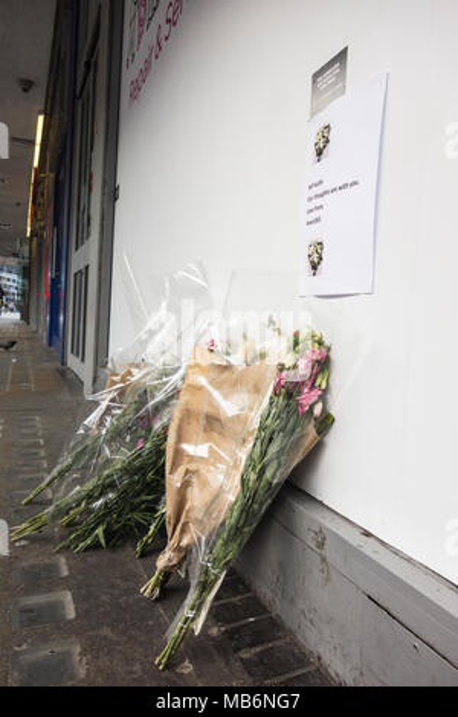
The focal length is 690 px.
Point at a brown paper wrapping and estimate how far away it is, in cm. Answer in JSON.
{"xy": [209, 446], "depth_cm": 105.7}
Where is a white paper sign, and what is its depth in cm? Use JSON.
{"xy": [342, 194], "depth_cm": 101.2}
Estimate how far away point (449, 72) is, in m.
0.83
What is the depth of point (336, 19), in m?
1.04
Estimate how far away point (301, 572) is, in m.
1.03
